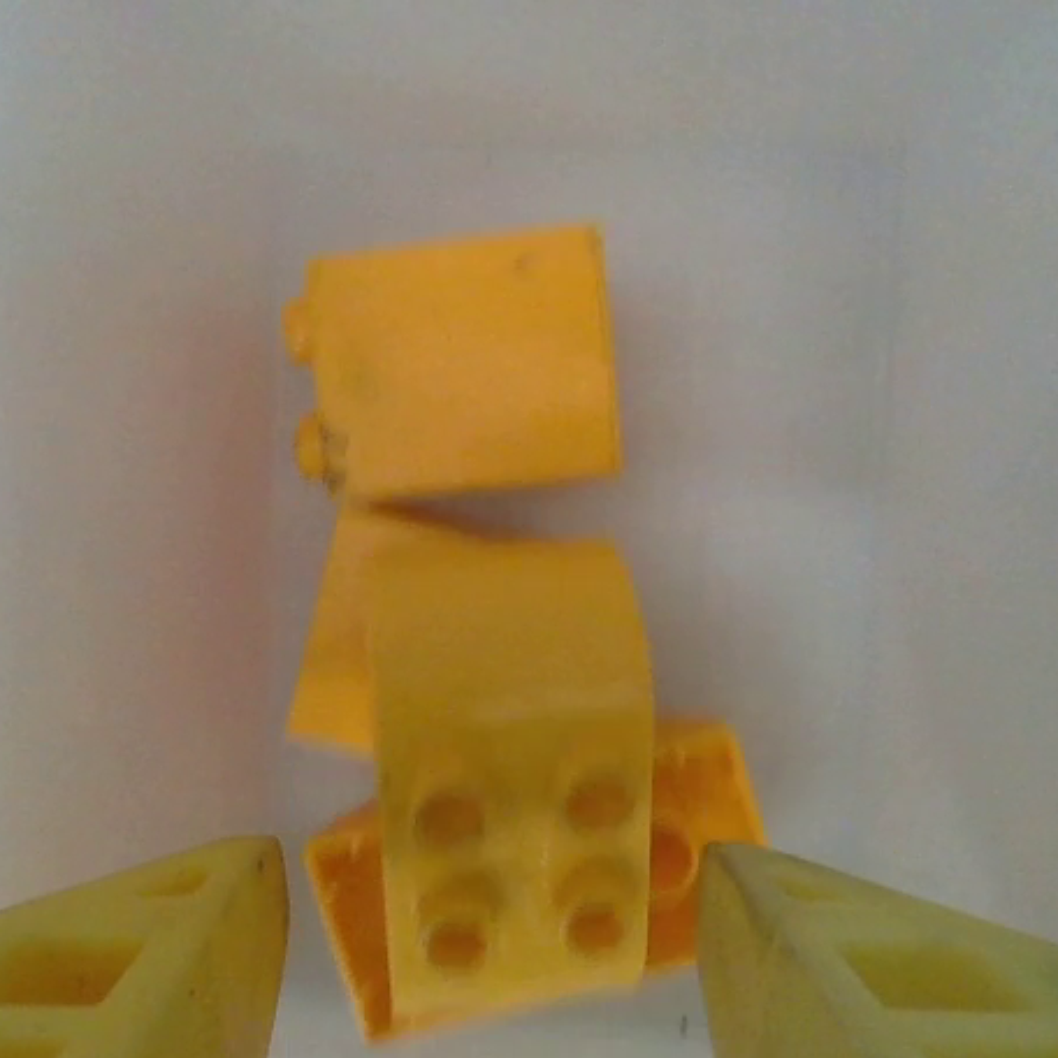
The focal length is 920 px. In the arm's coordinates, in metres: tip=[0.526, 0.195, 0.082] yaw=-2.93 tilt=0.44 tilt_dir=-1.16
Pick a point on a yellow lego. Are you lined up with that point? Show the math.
Yellow lego: pixel (509, 792)
Where the gripper would land: (500, 853)
Gap right in the picture ≈ 0.001 m
Gap up in the picture ≈ 0.007 m
Picture right, in the arm's axes = (cos(yaw), sin(yaw)) = (cos(-2.93), sin(-2.93)) = (-0.978, -0.210)
Picture up, in the arm's axes = (-sin(yaw), cos(yaw)) = (0.210, -0.978)
Move = gap right × picture right + gap up × picture up = 0.001 × (-0.978, -0.210) + 0.007 × (0.210, -0.978) = (0.000, -0.007) m
Target = tip + move = (0.526, 0.195) + (0.000, -0.007) = (0.526, 0.188) m
Distance to move = √(0.000² + (-0.007)²) = 0.007 m
Lined up (within 0.02 m)? 0.007 < 0.02, so yes
